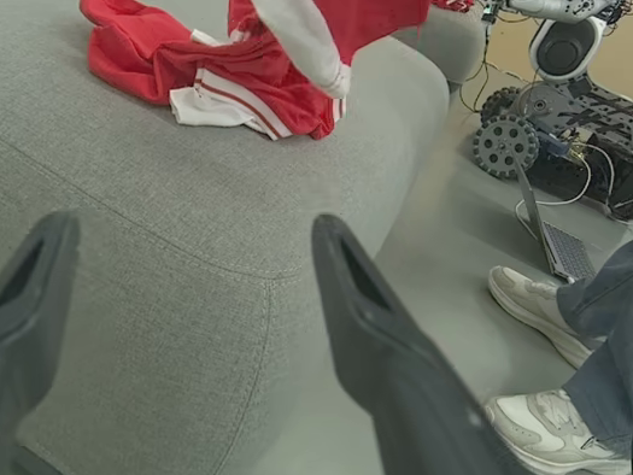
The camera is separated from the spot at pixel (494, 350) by 1006 millimeters.
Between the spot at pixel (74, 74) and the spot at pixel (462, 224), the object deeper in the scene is the spot at pixel (462, 224).
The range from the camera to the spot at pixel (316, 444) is 702 millimeters.
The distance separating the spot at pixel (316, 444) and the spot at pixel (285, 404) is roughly 299 millimeters.
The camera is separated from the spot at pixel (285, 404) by 429 millimeters.
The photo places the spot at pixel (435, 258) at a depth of 1166 millimeters.
